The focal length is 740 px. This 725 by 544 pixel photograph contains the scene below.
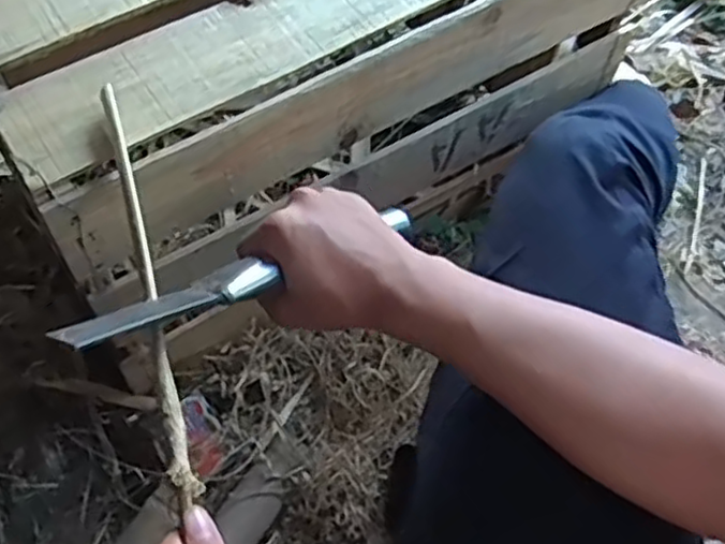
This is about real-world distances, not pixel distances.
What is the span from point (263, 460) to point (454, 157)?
345 mm

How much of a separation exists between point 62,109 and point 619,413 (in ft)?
1.321

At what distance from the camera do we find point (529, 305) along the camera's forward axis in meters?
0.438

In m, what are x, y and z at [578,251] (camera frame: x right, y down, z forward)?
(0.141, -0.014, 0.497)

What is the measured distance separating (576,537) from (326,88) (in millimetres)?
342

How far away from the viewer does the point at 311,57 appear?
53.9 centimetres

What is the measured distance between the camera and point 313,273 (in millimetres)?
451

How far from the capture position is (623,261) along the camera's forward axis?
49.5cm

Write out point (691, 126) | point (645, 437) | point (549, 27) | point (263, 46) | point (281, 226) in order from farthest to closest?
point (691, 126), point (549, 27), point (263, 46), point (281, 226), point (645, 437)

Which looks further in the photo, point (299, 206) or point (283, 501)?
point (283, 501)

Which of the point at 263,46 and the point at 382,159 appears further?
the point at 382,159

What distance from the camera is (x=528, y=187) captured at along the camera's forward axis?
1.702ft

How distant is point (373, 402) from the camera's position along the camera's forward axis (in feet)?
2.411

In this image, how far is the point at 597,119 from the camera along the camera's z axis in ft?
1.867

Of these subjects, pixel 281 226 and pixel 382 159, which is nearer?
pixel 281 226

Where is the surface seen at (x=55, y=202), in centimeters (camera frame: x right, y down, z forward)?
(-20.3, -4.6, 47.6)

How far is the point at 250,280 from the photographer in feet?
1.468

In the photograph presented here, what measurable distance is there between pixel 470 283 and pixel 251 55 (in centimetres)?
24.0

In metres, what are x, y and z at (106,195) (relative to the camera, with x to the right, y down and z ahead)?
(-0.175, -0.052, 0.493)

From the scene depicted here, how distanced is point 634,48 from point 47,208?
875mm

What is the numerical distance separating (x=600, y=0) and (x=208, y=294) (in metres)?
0.475

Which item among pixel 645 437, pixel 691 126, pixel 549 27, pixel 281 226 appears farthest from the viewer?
pixel 691 126

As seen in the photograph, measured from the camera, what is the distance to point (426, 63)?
603 millimetres
